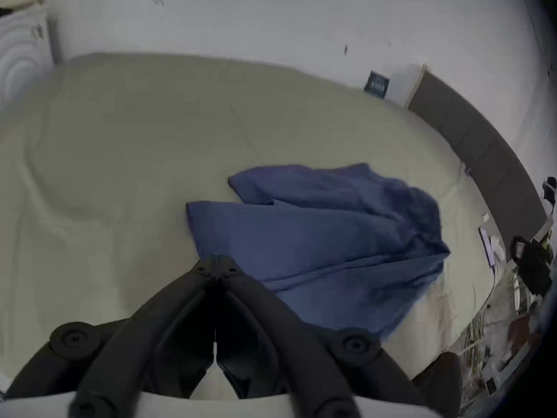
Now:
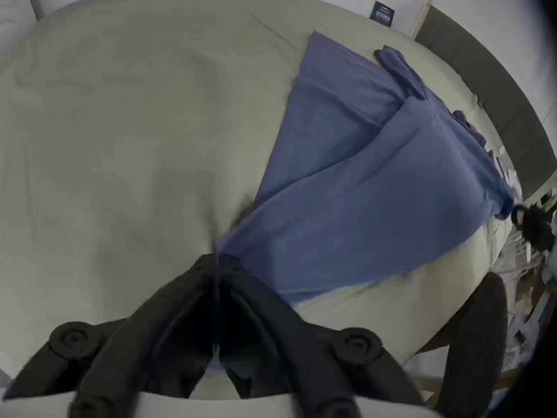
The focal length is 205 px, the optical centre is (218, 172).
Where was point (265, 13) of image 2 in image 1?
[250, 111]
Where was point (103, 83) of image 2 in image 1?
[99, 192]
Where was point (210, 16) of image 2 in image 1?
[197, 119]
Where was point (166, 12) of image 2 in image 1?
[161, 105]
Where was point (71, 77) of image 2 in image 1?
[75, 175]
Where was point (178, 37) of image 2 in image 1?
[163, 150]
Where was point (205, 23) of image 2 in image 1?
[190, 130]
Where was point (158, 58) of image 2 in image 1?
[143, 176]
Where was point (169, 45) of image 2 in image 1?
[154, 160]
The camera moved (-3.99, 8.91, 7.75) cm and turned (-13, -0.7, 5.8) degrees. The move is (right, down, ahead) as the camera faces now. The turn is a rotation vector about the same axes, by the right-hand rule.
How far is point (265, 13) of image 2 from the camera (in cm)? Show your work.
Same point in image 1: (250, 111)
Lens distortion: too large to triangulate
Depth by eye ≈ 34.8 cm
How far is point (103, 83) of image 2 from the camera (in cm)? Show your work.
Same point in image 1: (99, 192)
Lens distortion: too large to triangulate
Depth by eye ≈ 20.0 cm
